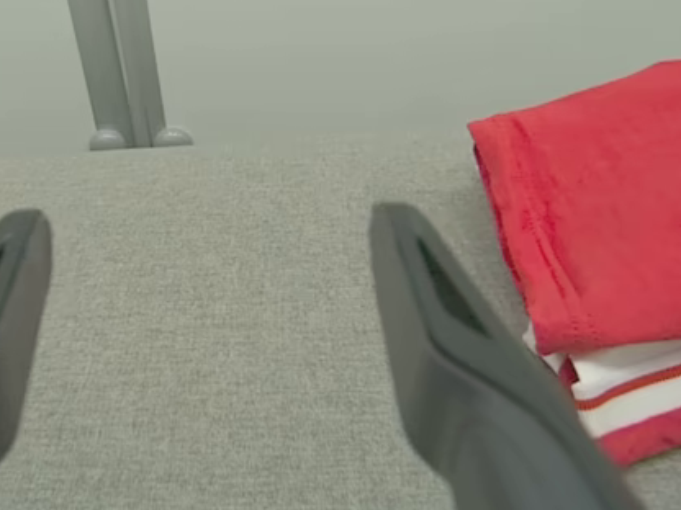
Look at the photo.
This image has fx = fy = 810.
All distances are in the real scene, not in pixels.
how far between the point at (678,90) and the point at (310,249) -> Approximately 16.8 centimeters.
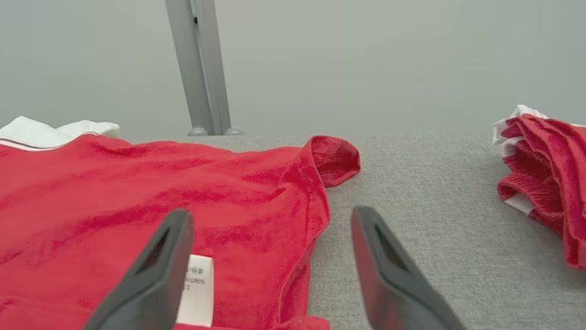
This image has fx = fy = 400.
how far between the point at (314,218) and the point at (286,15) -> Approximately 45.7 centimeters.
